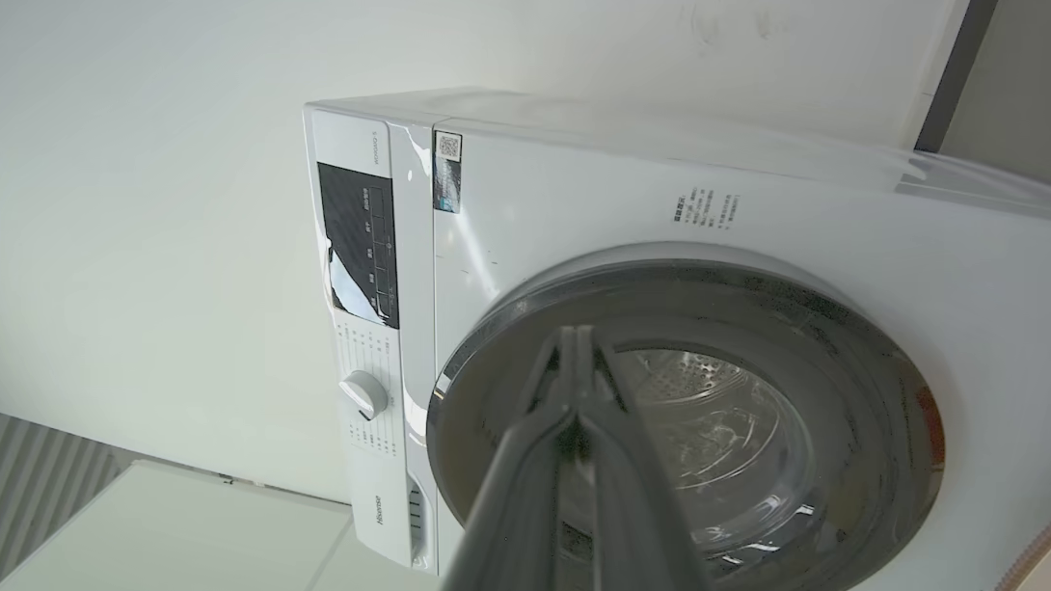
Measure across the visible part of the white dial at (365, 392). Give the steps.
Real size ≈ 5.5 cm
Opposite edges: (351, 373), (381, 412)
Size in pixels = √((381 - 351)² + (412 - 373)²) = 49 px
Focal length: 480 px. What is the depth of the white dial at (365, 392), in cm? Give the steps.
Depth = focal length × real size / size in pixels = 480 × 5.5 / 49 = 53.9 cm
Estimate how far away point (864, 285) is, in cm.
38.8
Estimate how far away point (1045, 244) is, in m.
0.355
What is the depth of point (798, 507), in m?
0.502
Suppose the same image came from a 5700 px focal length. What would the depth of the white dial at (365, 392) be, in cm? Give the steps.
Depth = focal length × real size / size in pixels = 5700 × 5.5 / 49 = 639.8 cm
